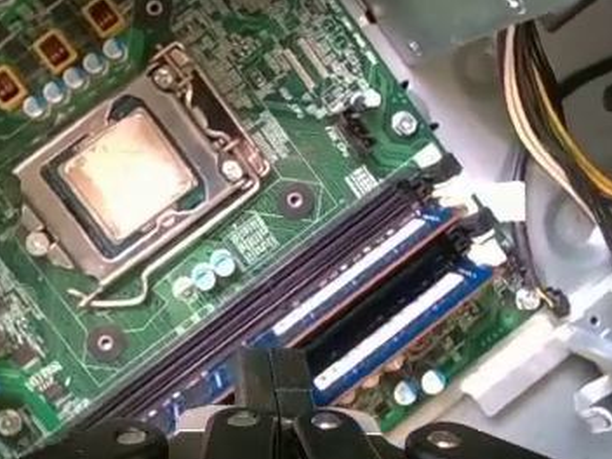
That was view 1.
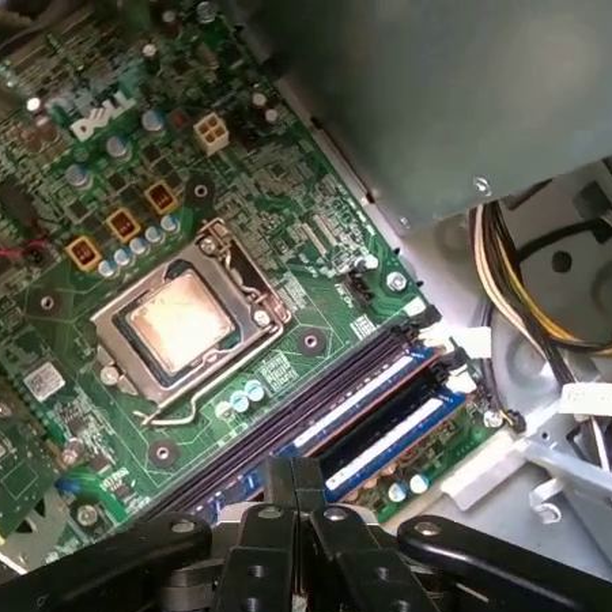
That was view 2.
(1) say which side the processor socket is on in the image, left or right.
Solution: left
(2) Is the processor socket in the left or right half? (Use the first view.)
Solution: left
